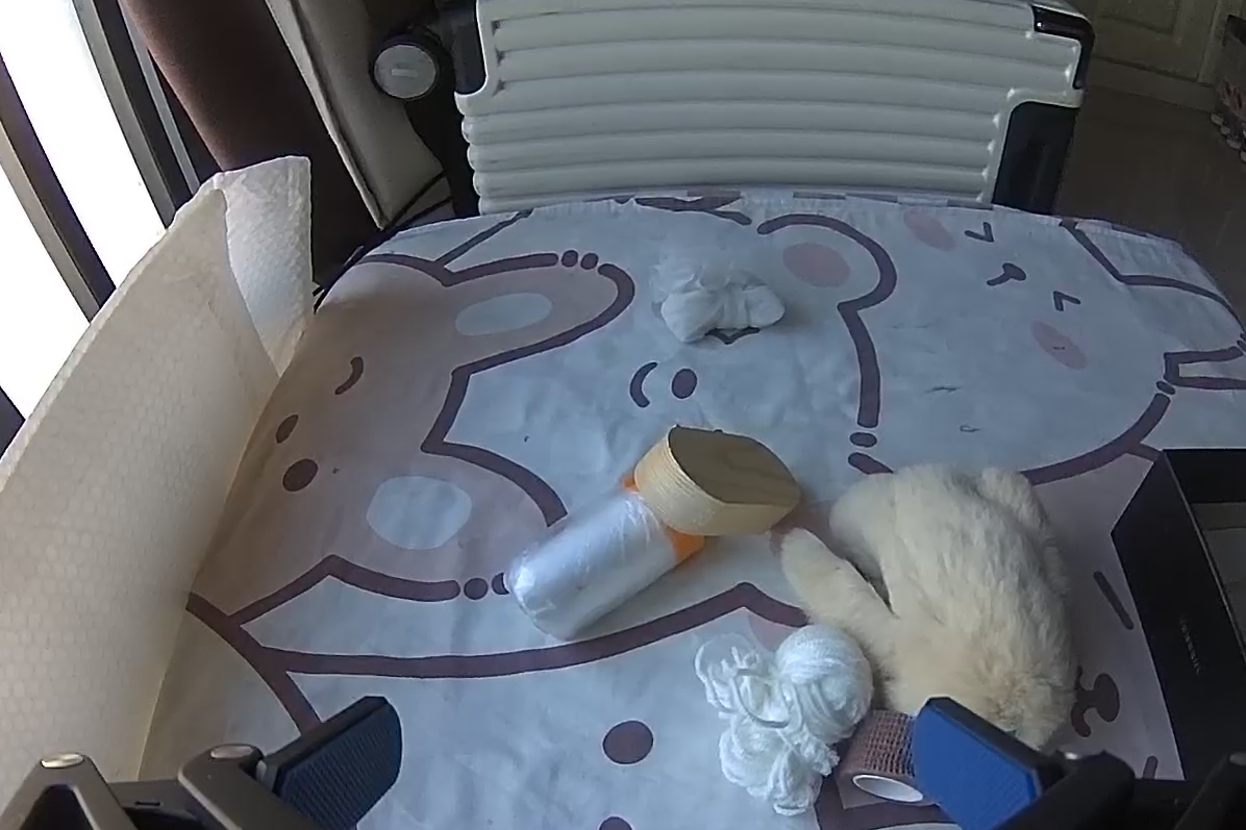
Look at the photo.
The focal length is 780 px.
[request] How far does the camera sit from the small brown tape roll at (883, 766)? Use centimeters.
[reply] I'd estimate 27.3 cm.
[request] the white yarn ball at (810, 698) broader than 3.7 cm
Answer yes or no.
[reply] yes
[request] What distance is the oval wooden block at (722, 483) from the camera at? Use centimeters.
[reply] About 33.2 cm from the camera.
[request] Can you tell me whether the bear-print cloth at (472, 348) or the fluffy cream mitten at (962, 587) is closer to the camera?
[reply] It's the fluffy cream mitten.
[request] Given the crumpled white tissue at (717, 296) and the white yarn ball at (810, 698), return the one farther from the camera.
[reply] My answer is the crumpled white tissue.
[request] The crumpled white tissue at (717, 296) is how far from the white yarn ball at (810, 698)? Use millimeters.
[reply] Just about 265 mm.
